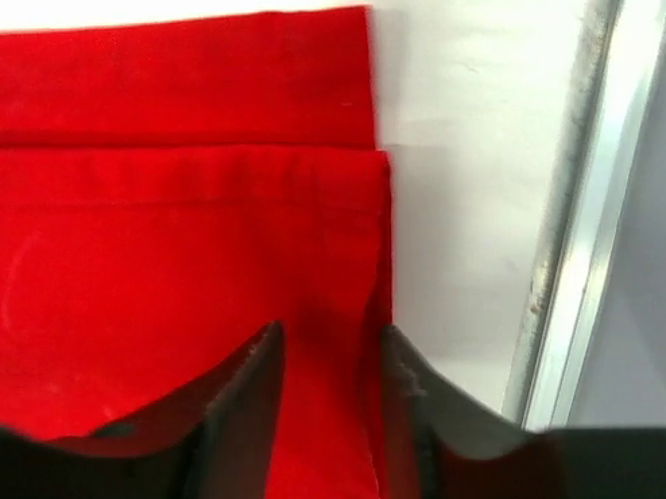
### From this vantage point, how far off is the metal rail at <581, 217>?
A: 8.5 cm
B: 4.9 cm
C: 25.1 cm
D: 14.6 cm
D

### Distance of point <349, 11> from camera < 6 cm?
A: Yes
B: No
B

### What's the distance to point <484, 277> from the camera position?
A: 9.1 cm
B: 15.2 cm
B

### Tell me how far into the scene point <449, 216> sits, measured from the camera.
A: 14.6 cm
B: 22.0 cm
A

